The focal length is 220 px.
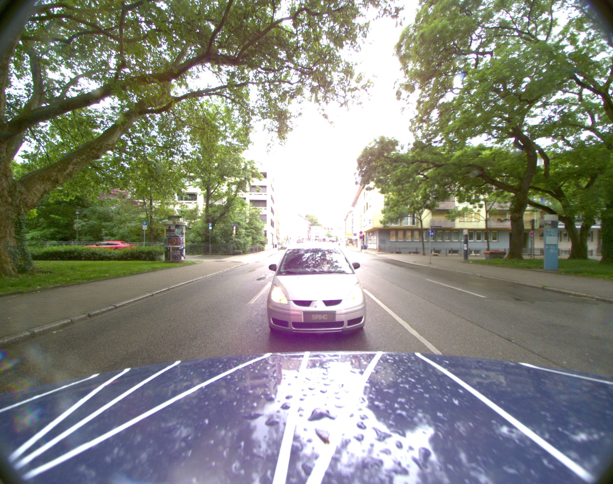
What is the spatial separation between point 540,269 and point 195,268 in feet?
64.1

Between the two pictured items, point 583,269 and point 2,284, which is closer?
point 2,284

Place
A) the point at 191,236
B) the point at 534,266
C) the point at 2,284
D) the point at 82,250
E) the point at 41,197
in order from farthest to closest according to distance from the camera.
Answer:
the point at 191,236 > the point at 82,250 > the point at 534,266 > the point at 41,197 > the point at 2,284

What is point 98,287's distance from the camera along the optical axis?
757 centimetres

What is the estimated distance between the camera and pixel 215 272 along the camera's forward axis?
1182cm

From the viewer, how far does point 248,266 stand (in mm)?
15298

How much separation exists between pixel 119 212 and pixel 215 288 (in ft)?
80.4

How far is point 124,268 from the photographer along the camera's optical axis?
10.9m

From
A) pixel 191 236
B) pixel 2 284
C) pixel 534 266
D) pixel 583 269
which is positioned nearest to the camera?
pixel 2 284

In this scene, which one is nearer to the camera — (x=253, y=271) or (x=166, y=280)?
(x=166, y=280)

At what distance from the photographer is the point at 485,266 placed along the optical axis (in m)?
13.9

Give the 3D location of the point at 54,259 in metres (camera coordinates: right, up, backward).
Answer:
(-19.00, -1.14, -16.15)

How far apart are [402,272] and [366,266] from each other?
10.1 ft

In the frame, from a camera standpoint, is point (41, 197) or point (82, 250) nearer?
point (41, 197)

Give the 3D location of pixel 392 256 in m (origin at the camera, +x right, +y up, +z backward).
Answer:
(9.68, -1.36, -24.43)

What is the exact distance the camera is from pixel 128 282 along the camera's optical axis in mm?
8708

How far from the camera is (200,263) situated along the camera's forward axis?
52.9 feet

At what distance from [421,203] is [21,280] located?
26.5m

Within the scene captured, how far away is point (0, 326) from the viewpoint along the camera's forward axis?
423cm

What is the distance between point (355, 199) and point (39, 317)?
68.7 metres

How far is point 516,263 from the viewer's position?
43.3 ft

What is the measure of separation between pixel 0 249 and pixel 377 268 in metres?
15.6

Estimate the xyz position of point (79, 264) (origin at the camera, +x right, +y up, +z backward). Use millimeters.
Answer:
(-14131, -1237, -13342)
